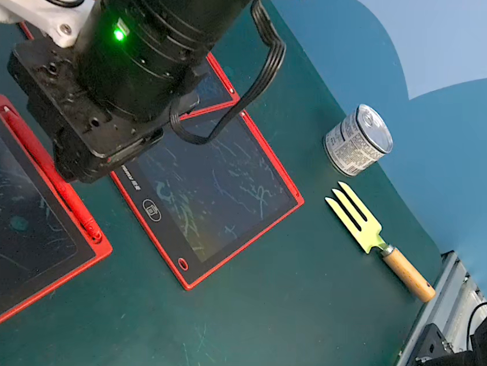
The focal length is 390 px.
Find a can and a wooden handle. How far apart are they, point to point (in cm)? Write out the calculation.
Can: at (358, 140), depth ≈ 51.3 cm
Wooden handle: at (401, 265), depth ≈ 50.9 cm
Offset across the image ≈ 16.3 cm
Depth offset = 51.3 - 50.9 = 0.4 cm
Straight-line distance = sqrt(offset across the image^2 + depth offset^2) = sqrt(16.3^2 + 0.4^2) = 16.3 cm
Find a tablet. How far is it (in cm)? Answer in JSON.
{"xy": [208, 196], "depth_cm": 37.9}
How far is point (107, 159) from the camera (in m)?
0.20
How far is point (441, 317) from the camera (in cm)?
53.6
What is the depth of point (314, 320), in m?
0.40
